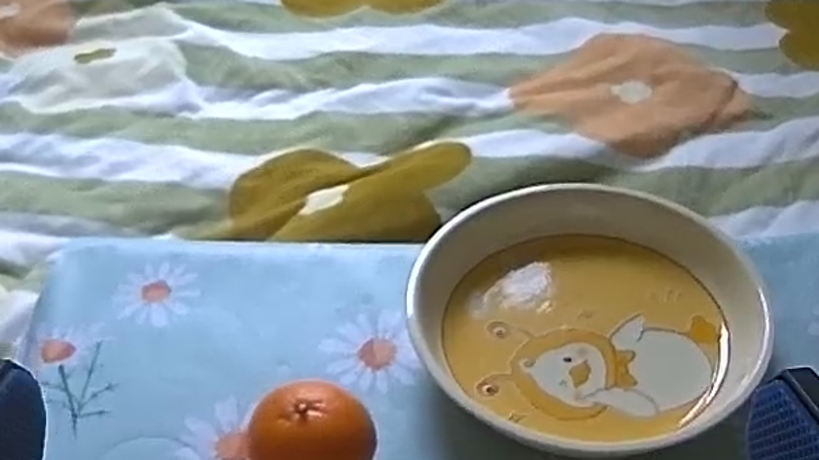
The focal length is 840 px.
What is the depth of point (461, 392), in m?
0.384
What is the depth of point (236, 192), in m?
0.879
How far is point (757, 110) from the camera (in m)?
0.957
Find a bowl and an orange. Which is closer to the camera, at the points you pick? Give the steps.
Bowl: pixel (582, 355), depth ≈ 43.6 cm
Orange: pixel (310, 436), depth ≈ 35.4 cm
Compare the depths: 35.4 < 43.6
Answer: orange
